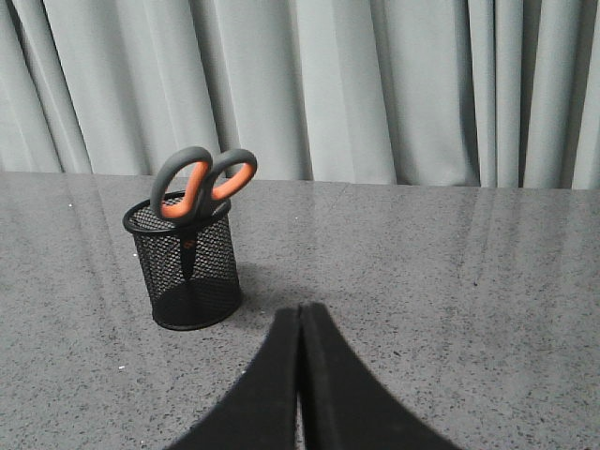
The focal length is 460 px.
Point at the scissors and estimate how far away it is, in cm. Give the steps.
Position in the image: (202, 201)
Endpoints: (154, 212), (243, 150)
Size in pixels = √((243 - 154)² + (212 - 150)²) = 108 px
Actual size ≈ 7.6 cm
Distance from the camera = focal length × actual size / size in pixels = 460 × 7.6 / 108 = 32.4 cm
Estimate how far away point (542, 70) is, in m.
0.58
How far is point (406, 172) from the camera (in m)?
0.71
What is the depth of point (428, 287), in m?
0.42
